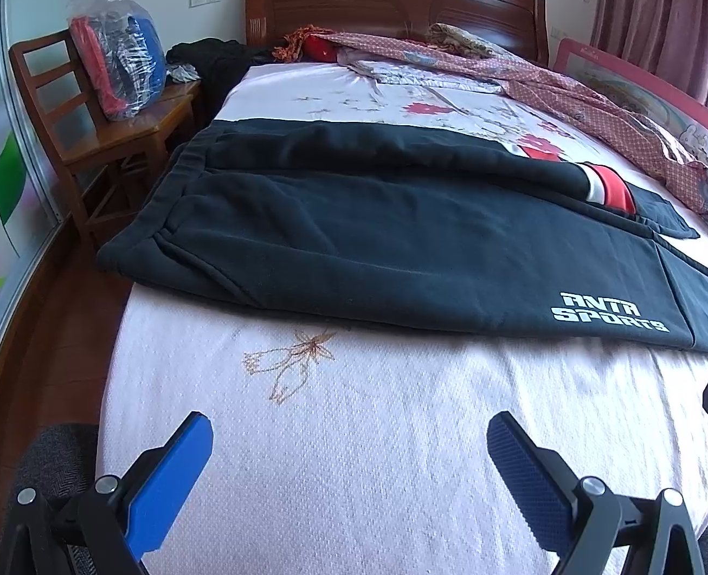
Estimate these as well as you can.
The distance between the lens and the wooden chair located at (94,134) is 73.1cm.
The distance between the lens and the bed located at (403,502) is 13.2cm.
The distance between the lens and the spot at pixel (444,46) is 117.7cm.
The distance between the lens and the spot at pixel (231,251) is 22.0cm.
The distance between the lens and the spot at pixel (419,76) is 84.6cm.
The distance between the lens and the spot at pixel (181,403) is 16.1cm.
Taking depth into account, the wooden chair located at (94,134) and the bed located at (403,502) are 118.8cm apart.
